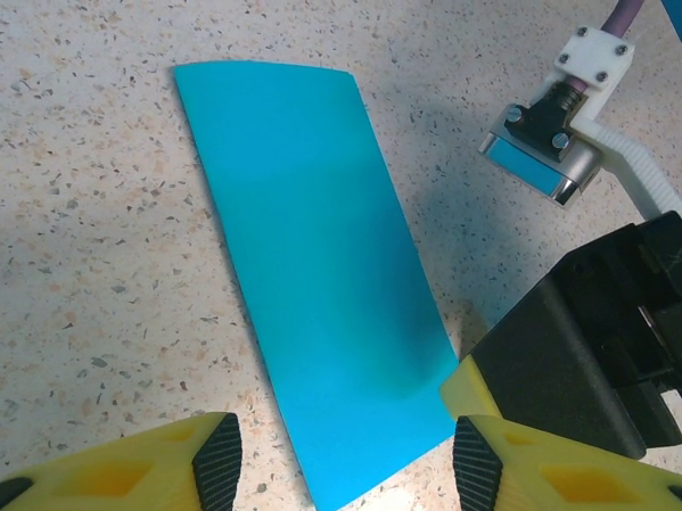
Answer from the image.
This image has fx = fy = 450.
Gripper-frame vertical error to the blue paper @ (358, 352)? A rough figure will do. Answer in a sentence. It's 2 inches down in the gripper's frame.
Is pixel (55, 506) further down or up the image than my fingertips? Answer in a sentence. Pixel (55, 506) is further down in the image.
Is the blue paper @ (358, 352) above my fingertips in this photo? Yes.
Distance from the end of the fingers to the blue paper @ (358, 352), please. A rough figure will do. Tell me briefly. Distance from the fingertips to the blue paper: 4 inches.
